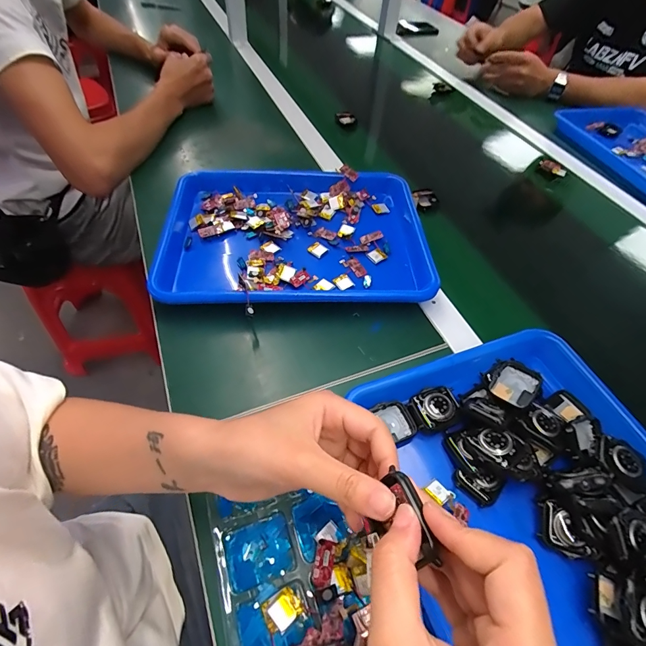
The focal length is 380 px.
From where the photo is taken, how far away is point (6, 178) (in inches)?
29.17

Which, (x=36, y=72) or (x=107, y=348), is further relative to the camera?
(x=107, y=348)

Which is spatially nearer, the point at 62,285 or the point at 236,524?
the point at 236,524

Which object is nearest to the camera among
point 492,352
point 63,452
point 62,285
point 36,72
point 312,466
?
point 312,466

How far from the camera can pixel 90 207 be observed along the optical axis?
2.793 feet

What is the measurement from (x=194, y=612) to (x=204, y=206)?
487 millimetres

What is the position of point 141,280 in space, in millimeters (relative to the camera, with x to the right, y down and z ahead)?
(-486, -113, 1003)

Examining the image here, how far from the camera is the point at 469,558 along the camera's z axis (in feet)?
0.506

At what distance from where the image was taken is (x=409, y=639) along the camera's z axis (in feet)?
0.475

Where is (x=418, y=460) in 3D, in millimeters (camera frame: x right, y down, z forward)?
(84, 121, 331)

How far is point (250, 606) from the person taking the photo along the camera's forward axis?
26.5 centimetres

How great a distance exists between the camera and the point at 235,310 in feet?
1.419

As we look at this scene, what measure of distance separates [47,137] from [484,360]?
689 mm

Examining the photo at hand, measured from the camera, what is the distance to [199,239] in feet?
1.615

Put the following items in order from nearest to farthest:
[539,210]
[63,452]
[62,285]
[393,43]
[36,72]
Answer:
1. [63,452]
2. [36,72]
3. [62,285]
4. [393,43]
5. [539,210]

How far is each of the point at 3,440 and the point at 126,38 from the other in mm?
1169

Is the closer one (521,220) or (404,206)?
(404,206)

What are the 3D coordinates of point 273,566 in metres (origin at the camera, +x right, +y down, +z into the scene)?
(-0.037, 0.182, 0.282)

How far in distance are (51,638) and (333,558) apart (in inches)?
6.75

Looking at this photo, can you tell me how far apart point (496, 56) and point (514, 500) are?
36.73 inches

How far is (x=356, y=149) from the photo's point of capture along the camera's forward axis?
139.2 cm

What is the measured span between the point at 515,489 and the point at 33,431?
37.9 centimetres

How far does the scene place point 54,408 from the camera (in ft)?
0.975
